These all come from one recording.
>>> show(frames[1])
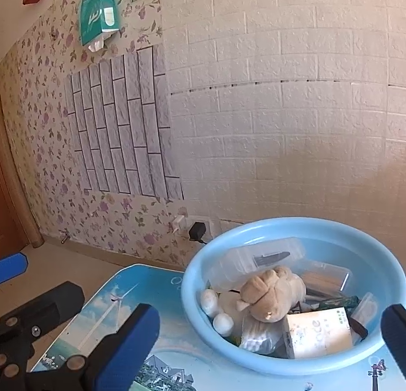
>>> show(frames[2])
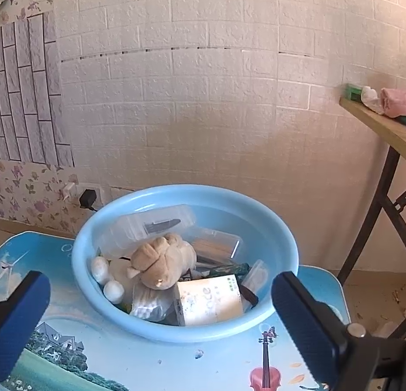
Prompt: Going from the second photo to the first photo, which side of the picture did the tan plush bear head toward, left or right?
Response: Right

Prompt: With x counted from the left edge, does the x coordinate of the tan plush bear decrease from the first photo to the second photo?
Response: Yes

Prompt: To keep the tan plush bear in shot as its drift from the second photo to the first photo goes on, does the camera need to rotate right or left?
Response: Right

